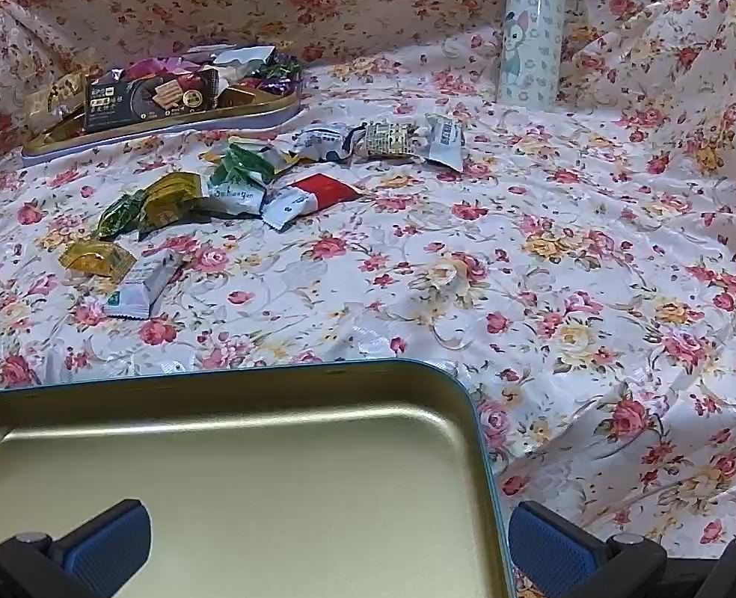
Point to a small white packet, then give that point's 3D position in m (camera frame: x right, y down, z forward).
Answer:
(143, 282), at (-0.139, -0.012, 0.328)

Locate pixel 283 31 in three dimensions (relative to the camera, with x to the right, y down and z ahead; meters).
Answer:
(-0.096, -0.329, 0.620)

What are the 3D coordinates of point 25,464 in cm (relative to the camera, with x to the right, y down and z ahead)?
(-19.6, 9.0, 26.6)

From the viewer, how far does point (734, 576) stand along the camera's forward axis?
0.212 feet

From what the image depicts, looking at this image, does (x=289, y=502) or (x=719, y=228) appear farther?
(x=719, y=228)

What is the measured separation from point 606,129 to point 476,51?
0.190 meters

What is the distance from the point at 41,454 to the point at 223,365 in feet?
0.398

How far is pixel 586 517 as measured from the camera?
287mm

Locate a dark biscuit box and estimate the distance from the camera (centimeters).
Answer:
(154, 96), 49.8 centimeters

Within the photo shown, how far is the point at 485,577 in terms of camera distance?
0.211 metres

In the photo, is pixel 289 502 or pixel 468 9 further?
pixel 468 9

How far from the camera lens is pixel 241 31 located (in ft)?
2.032

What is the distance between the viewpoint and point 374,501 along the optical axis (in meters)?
0.243

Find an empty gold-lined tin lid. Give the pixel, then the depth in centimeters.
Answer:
(210,478), 25.6 centimeters

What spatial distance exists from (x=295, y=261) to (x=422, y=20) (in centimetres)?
41.8

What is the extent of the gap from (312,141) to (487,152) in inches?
5.91

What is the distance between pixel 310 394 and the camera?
0.280 meters

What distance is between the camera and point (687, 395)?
10.80 inches

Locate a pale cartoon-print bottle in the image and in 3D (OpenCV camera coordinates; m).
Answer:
[532, 28], at (0.171, -0.284, 0.516)

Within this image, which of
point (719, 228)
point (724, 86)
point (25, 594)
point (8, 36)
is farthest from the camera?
point (8, 36)

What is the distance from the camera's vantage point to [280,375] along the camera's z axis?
0.906 ft
